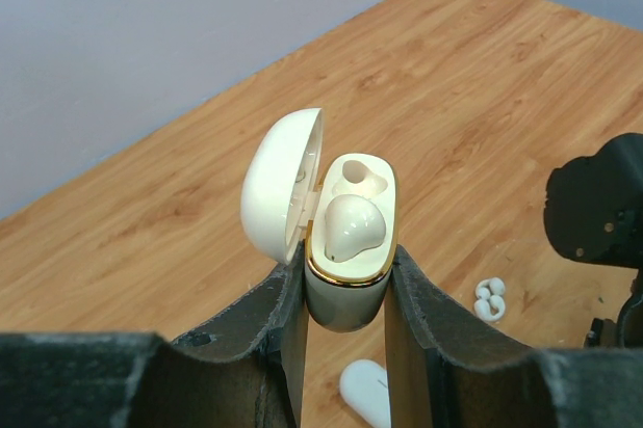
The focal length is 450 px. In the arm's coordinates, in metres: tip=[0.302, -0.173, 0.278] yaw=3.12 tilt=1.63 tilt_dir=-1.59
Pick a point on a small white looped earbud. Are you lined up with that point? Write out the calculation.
Small white looped earbud: at (353, 215)
Where the gripper would land if it went straight down: (349, 252)
Gap right in the image ≈ 0.005 m
Gap up in the image ≈ -0.018 m, after correcting for the viewing angle (in raw pixels, the point is above the landing spot)
Image right, in the arm's axes = (cos(yaw), sin(yaw)) = (cos(3.12), sin(3.12)) = (-1.000, 0.022)
Image up, in the arm's axes = (-sin(yaw), cos(yaw)) = (-0.022, -1.000)
Move = gap right · image right + gap up · image up = 0.005 · (-1.000, 0.022) + (-0.018) · (-0.022, -1.000) = (-0.005, 0.018) m
Goal = tip + move = (0.302, -0.173) + (-0.005, 0.018) = (0.297, -0.155) m
Distance to move = √((-0.005)² + 0.018²) = 0.019 m
Lined up (within 0.02 m)? 0.019 < 0.02, so yes
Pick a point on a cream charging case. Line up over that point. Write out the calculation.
Cream charging case: at (294, 203)
Where the gripper would land if it went straight down: (349, 252)
Gap right in the image ≈ -0.009 m
Gap up in the image ≈ -0.015 m, after correcting for the viewing angle (in raw pixels, the point is above the landing spot)
Image right, in the arm's axes = (cos(yaw), sin(yaw)) = (cos(3.12), sin(3.12)) = (-1.000, 0.022)
Image up, in the arm's axes = (-sin(yaw), cos(yaw)) = (-0.022, -1.000)
Move = gap right · image right + gap up · image up = -0.009 · (-1.000, 0.022) + (-0.015) · (-0.022, -1.000) = (0.009, 0.015) m
Goal = tip + move = (0.302, -0.173) + (0.009, 0.015) = (0.311, -0.158) m
Distance to move = √(0.009² + 0.015²) = 0.017 m
Lined up before the move (within 0.02 m)? 0.017 < 0.02, so yes
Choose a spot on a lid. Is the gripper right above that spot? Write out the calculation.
Lid: at (282, 171)
Where the gripper would land if it went straight down: (349, 252)
Gap right in the image ≈ -0.011 m
Gap up in the image ≈ -0.012 m, after correcting for the viewing angle (in raw pixels, the point is above the landing spot)
Image right, in the arm's axes = (cos(yaw), sin(yaw)) = (cos(3.12), sin(3.12)) = (-1.000, 0.022)
Image up, in the arm's axes = (-sin(yaw), cos(yaw)) = (-0.022, -1.000)
Move = gap right · image right + gap up · image up = -0.011 · (-1.000, 0.022) + (-0.012) · (-0.022, -1.000) = (0.011, 0.012) m
Goal = tip + move = (0.302, -0.173) + (0.011, 0.012) = (0.313, -0.161) m
Distance to move = √(0.011² + 0.012²) = 0.016 m
Lined up (within 0.02 m)? 0.016 < 0.02, so yes
